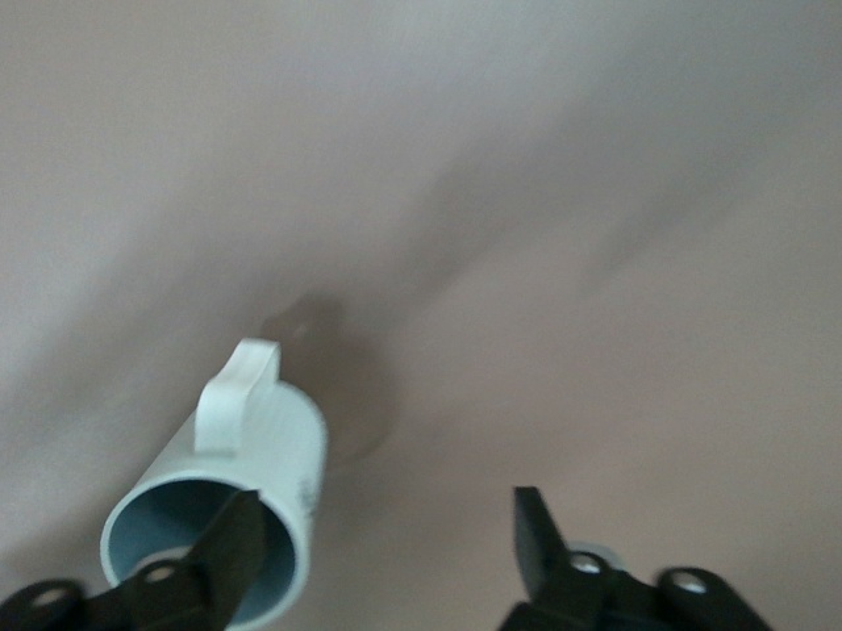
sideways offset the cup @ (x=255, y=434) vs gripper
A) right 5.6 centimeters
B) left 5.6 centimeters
B

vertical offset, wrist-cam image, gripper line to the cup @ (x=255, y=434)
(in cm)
Up 0.8 centimeters.

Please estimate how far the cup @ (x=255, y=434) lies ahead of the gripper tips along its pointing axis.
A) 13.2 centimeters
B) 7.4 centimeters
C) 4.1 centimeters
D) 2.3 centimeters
C

